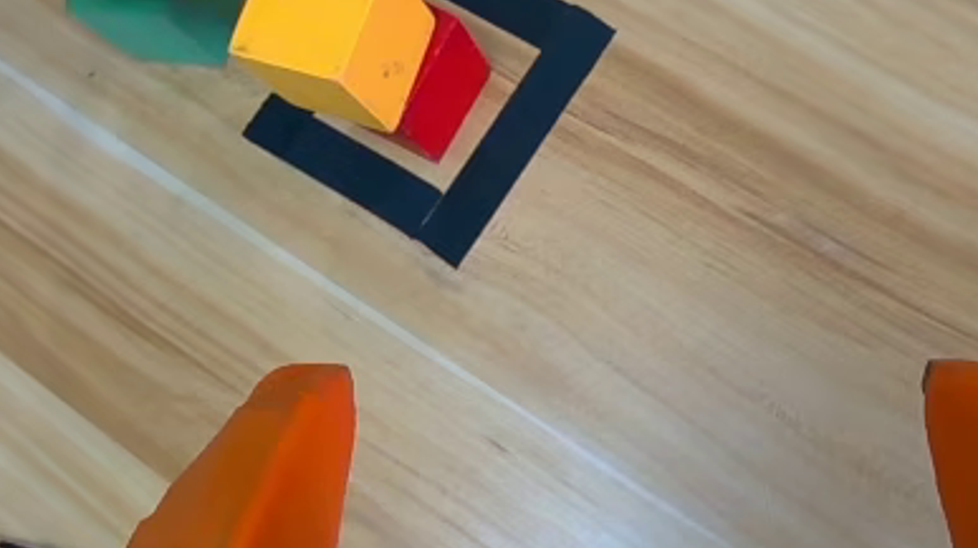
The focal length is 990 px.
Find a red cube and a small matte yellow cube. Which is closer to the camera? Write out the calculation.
Red cube: at (453, 79), depth ≈ 33.5 cm
Small matte yellow cube: at (334, 29), depth ≈ 28.0 cm
Depths: 28.0 < 33.5
Answer: small matte yellow cube
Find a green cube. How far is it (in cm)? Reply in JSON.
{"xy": [173, 3], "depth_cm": 34.0}
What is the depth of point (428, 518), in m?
0.33
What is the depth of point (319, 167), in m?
0.36
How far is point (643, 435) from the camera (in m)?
0.33
